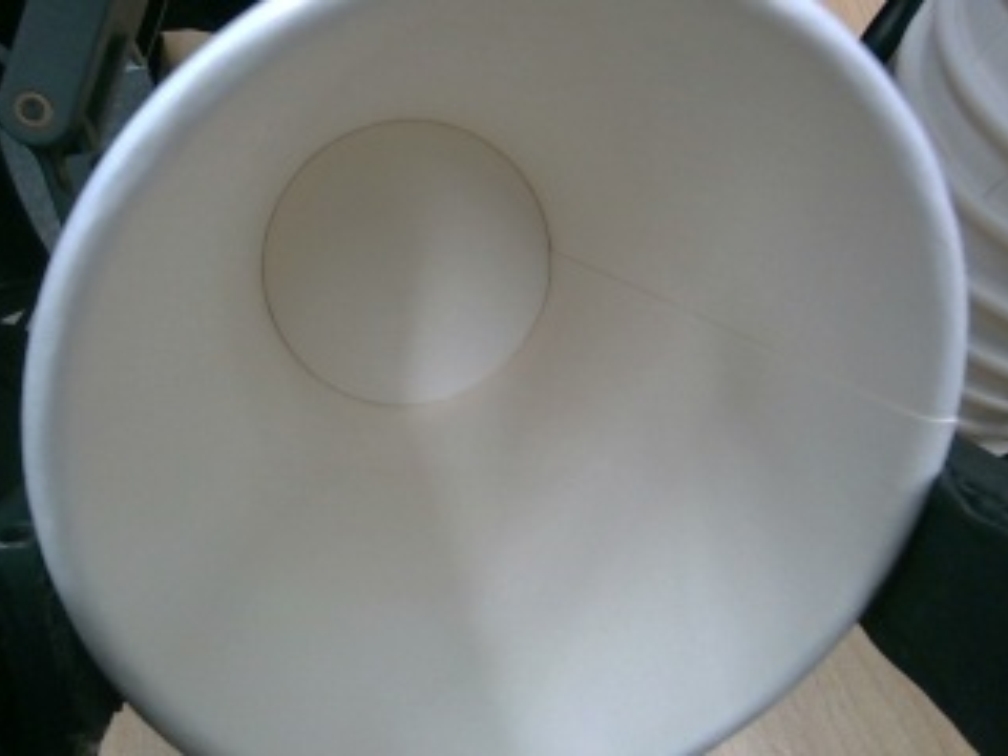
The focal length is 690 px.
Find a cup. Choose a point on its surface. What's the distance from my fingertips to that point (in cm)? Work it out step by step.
Where the fingertips would meet: at (497, 417), depth ≈ 11.2 cm
Cup: at (486, 392), depth ≈ 12.2 cm
Forward = object depth − fingertip depth = 12.2 − 11.2 = 1.0 cm
Right of the fingertips ≈ -0.1 cm
Down from the fingertips ≈ -0.4 cm
Straight-line distance = √(forward² + right² + down²) = √(1.0² + (-0.1)² + (-0.4)²) = 1.1 cm
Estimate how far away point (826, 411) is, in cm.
7.6
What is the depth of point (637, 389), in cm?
10.0
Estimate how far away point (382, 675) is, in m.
0.079
